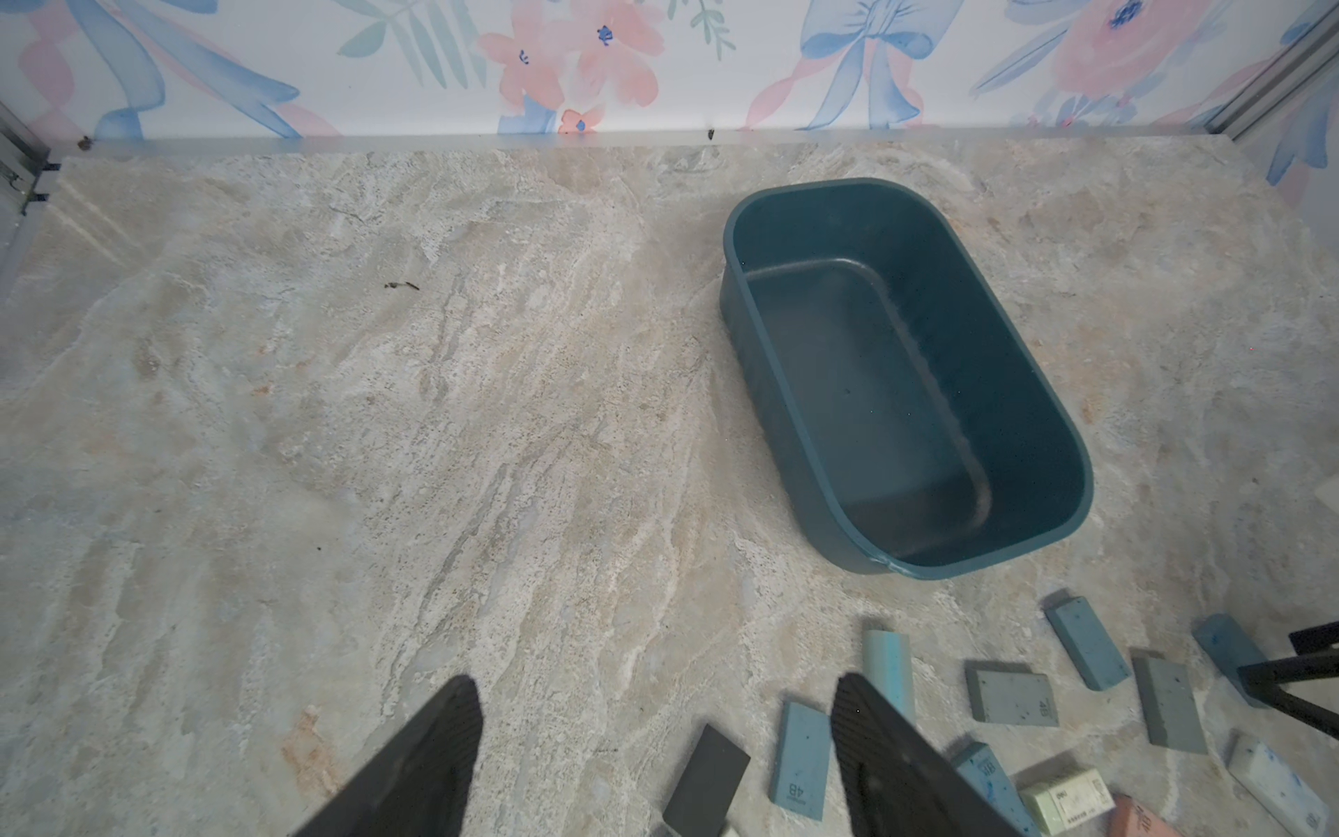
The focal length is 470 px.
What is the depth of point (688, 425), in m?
0.310
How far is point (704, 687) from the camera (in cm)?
25.3
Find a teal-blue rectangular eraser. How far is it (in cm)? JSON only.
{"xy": [806, 730], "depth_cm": 24.2}
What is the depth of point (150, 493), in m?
0.259
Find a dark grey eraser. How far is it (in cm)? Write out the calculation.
Position in the image: (1160, 675)
Endpoints: (1143, 712), (1194, 700)
Size in the image = √((1194 - 1143)² + (712 - 700)²) = 52 px
True size ≈ 3.0 cm
Distance = focal length · true size / size in the image = 470 · 3.0 / 52 = 27.1 cm
